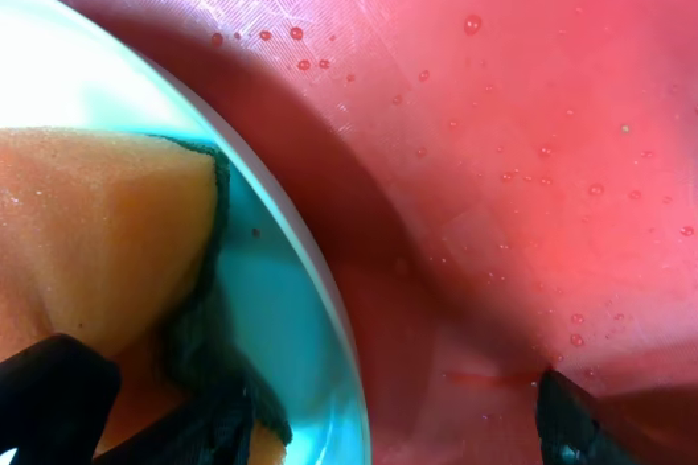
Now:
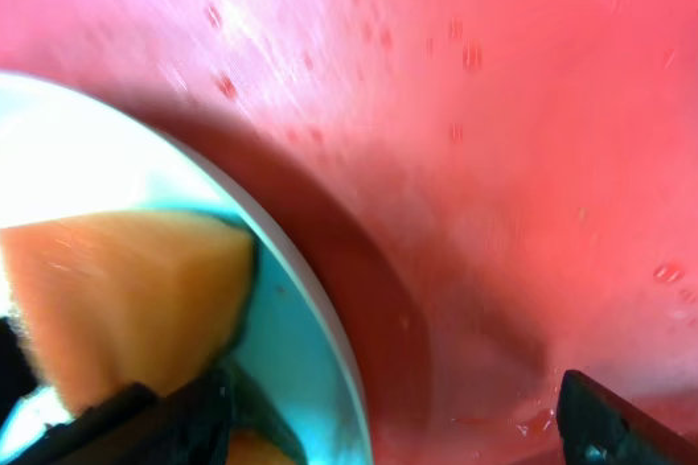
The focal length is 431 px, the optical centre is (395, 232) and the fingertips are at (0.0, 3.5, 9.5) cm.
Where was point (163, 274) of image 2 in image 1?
[90, 198]
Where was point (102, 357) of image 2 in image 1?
[27, 307]
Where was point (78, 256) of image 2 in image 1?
out of view
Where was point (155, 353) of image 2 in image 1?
[87, 298]
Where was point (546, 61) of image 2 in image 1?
out of view
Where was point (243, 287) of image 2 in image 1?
[205, 223]
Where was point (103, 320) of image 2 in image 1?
[22, 257]
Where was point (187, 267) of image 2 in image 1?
[120, 190]
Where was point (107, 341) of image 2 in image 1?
[31, 285]
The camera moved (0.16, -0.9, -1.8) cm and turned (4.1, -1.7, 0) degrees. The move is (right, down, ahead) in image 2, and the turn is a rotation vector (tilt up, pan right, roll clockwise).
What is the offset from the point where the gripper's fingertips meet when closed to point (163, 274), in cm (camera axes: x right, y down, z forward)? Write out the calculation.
In image 1: (90, 198)
Lens distortion: small
With the camera's turn undone = (90, 198) rotated by (-4.1, 1.7, 0) degrees = (110, 229)
Shift in x = 110 - 163 = -53 px
Pixels from centre = 110 - 395 = -285 px
Depth = (focal length × move right - pixels from centre × move ahead) / shift = (431 × 0.16 - (-285) × (-1.8)) / (-53) = (68.96 - 513) / (-53) = -444.04 / (-53) = 8.4 cm
Right of the camera = (x - centre x) × depth / focal length = (163 - 395) × 8.4 / 431 = -4.5 cm
Down from the camera = (y - centre y) × depth / focal length = (274 - 232) × 8.4 / 431 = 0.8 cm
Offset = (right, down, depth) - fingertips = (-4.5, 0.8, 8.4) - (0.0, 3.5, 9.5) = (-4.5, -2.7, -1.1) cm
Between the fingers? no
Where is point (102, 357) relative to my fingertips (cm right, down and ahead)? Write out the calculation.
In image 1: (27, 307)
Lens distortion: small
With the camera's turn undone = (27, 307) rotated by (-4.1, 1.7, 0) degrees = (43, 337)
Shift in x = 43 - 102 = -59 px
Pixels from centre = 43 - 395 = -352 px
Depth = (focal length × move right - pixels from centre × move ahead) / shift = (431 × 0.16 - (-352) × (-1.8)) / (-59) = (68.96 - 633.6) / (-59) = -564.64 / (-59) = 9.6 cm
Right of the camera = (x - centre x) × depth / focal length = (102 - 395) × 9.6 / 431 = -6.5 cm
Down from the camera = (y - centre y) × depth / focal length = (357 - 232) × 9.6 / 431 = 2.8 cm
Offset = (right, down, depth) - fingertips = (-6.5, 2.8, 9.6) - (0.0, 3.5, 9.5) = (-6.5, -0.7, 0.1) cm
Between the fingers? no
